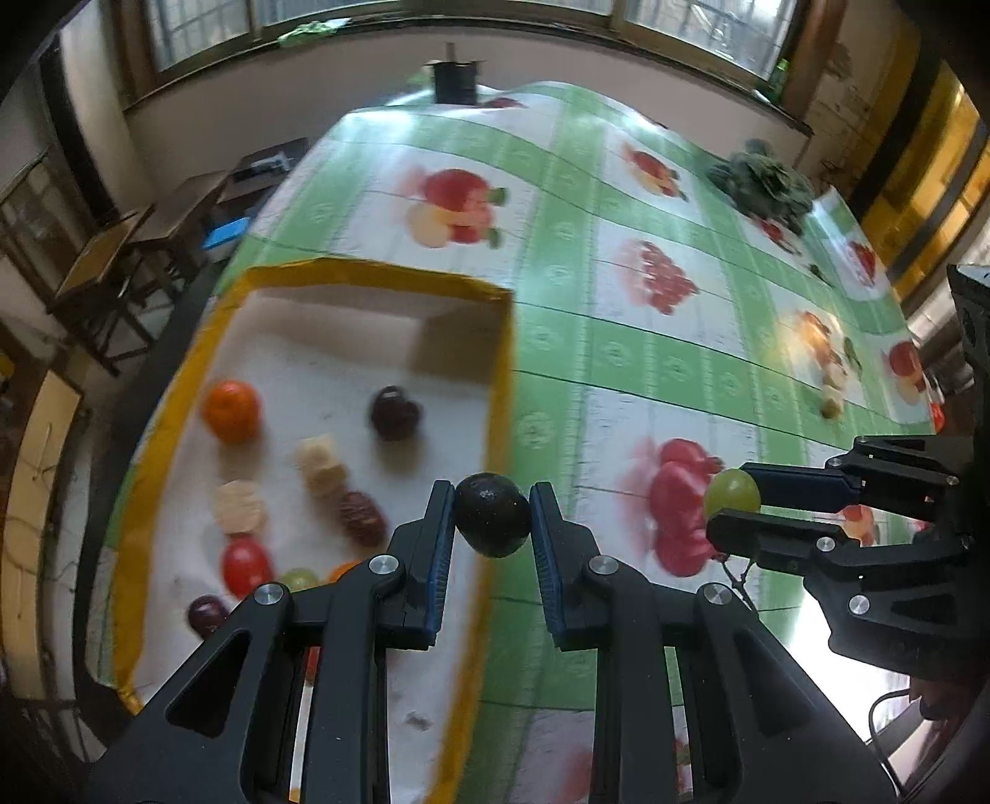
<question>Tell me which of the tray at [502, 384] and the tablecloth at [557, 322] sits nearer to the lens.</question>
<answer>the tray</answer>
<question>Work out how far the dark fruit at [492, 514] is from the camera's viewpoint. Roughly is fine.</question>
<answer>11 centimetres</answer>
<question>1 centimetre wide hole, the dark fruit at [492, 514] pass or not</question>
<answer>no</answer>
<question>In this picture, how far from the camera is the tangerine at [231, 410]? Roughly is fine.</question>
<answer>17 centimetres</answer>
